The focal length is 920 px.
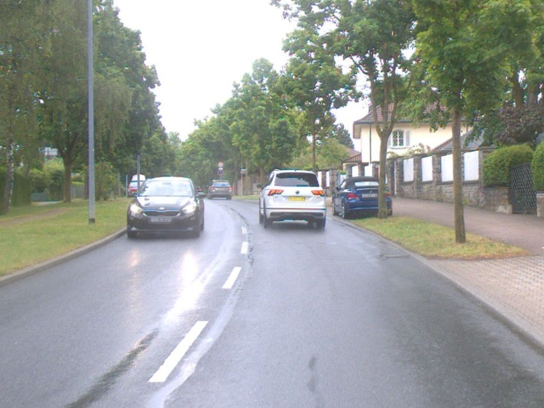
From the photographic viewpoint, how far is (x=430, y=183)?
1616 inches

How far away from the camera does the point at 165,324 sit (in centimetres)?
982

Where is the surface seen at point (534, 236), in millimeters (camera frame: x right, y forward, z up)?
(5680, 19465, -667)

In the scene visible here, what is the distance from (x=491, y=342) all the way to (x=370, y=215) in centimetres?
2113

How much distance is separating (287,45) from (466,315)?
37301mm

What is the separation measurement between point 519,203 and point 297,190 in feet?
28.2

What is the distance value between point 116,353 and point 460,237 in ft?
38.0

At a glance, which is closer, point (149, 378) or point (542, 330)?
point (149, 378)

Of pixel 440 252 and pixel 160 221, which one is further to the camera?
pixel 160 221

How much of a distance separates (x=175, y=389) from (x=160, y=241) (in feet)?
48.8

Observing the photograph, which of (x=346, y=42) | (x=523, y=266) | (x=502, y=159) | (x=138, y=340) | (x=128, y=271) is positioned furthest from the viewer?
(x=502, y=159)

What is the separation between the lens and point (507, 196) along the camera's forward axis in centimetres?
3029

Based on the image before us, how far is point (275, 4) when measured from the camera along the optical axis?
2902 centimetres

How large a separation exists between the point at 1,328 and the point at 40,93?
37.7 meters

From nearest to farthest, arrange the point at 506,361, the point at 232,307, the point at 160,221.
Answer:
1. the point at 506,361
2. the point at 232,307
3. the point at 160,221

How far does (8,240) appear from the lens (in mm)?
19921

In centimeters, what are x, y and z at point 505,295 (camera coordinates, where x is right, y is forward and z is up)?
(301, 1168, -113)

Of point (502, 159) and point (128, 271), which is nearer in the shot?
point (128, 271)

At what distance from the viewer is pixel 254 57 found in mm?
66813

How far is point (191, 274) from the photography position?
14.5 meters

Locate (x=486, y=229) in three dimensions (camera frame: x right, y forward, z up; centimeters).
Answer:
(513, 2162, -58)

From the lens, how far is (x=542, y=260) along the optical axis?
14729 millimetres

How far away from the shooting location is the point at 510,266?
47.1 feet
